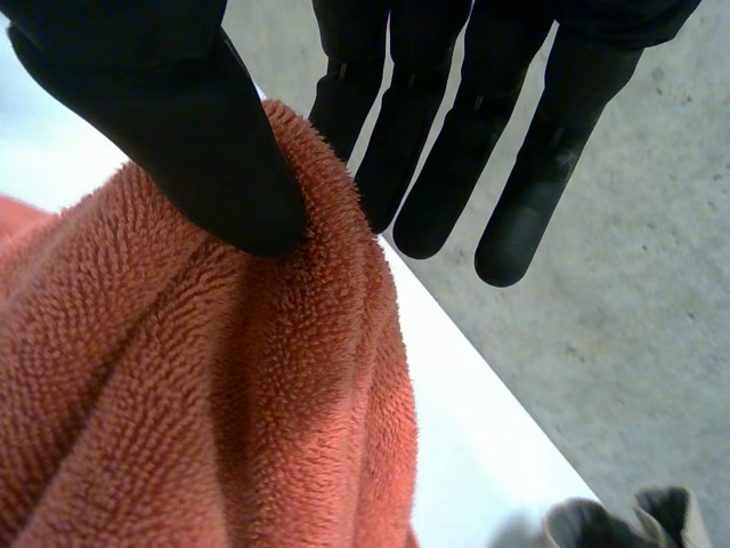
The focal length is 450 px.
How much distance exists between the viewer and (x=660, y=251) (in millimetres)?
554

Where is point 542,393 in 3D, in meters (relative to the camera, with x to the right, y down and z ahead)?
(0.261, 0.177, 0.645)

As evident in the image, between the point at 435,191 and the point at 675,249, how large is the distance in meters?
0.553

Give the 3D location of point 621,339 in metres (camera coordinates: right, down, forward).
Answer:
(0.343, 0.092, 0.589)

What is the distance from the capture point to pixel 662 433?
1.915 feet

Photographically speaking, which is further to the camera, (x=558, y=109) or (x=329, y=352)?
(x=558, y=109)

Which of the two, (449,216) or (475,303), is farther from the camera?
(475,303)

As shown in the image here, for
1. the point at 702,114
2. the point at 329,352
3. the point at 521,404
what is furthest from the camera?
the point at 521,404

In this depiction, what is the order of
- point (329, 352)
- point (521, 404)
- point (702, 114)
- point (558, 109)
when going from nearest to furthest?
1. point (329, 352)
2. point (558, 109)
3. point (702, 114)
4. point (521, 404)

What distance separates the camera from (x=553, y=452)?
0.623 m

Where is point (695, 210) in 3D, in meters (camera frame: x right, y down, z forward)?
(0.400, -0.071, 0.532)

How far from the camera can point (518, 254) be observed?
0.117 m

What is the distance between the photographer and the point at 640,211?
0.557 metres

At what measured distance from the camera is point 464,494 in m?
0.415

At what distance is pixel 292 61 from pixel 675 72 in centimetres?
54.4

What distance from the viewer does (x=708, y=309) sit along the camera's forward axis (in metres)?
0.541

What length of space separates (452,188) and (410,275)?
0.548 meters

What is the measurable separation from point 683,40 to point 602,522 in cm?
52.3

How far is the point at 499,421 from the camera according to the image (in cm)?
56.7

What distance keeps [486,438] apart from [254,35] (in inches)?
28.65

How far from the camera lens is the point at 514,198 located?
0.390 ft

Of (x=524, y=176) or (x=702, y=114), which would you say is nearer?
(x=524, y=176)

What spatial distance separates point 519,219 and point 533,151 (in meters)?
0.018
